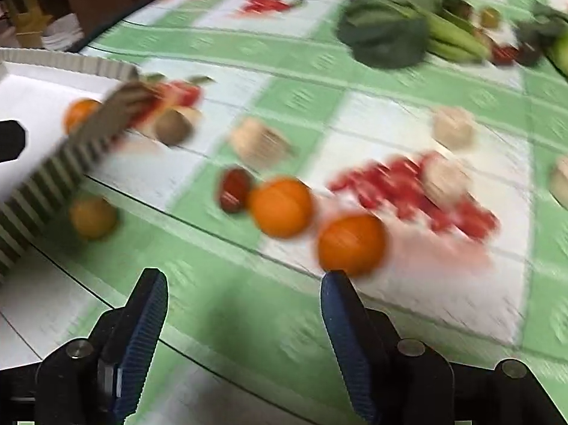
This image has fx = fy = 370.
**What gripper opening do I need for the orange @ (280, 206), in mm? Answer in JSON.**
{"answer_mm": 29}

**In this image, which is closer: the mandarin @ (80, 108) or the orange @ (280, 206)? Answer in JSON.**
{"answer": "orange"}

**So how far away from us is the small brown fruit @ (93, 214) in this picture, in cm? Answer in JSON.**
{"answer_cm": 19.1}

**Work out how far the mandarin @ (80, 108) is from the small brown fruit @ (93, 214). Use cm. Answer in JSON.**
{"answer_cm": 8.6}

